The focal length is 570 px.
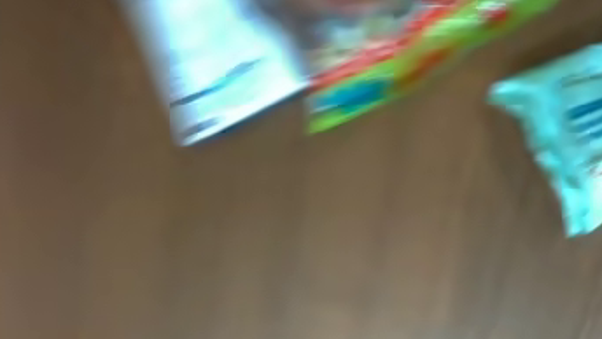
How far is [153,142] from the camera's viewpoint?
1.338ft

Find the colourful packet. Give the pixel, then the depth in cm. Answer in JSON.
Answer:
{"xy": [394, 4], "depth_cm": 28.5}

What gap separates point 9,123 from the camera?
0.475 m

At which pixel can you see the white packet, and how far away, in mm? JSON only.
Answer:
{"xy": [202, 28], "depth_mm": 347}

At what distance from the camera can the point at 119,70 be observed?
0.416 metres

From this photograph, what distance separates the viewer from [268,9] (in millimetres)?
325

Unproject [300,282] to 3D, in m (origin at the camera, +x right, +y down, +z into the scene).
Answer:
(0.001, 0.071, 0.359)

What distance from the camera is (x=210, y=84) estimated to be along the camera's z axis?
0.350m

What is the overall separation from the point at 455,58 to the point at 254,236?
0.555 feet

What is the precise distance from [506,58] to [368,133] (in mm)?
88

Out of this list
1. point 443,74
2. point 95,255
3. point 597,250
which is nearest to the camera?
point 597,250

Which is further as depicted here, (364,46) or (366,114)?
(366,114)

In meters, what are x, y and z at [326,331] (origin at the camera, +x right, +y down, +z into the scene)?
(0.017, 0.101, 0.352)

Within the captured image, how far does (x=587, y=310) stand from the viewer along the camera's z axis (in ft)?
0.896

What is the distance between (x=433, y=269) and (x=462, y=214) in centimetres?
3.7

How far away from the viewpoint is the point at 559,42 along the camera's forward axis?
0.891 ft

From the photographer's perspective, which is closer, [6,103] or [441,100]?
[441,100]

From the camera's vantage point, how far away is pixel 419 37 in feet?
0.924

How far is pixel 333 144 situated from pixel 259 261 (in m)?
0.093
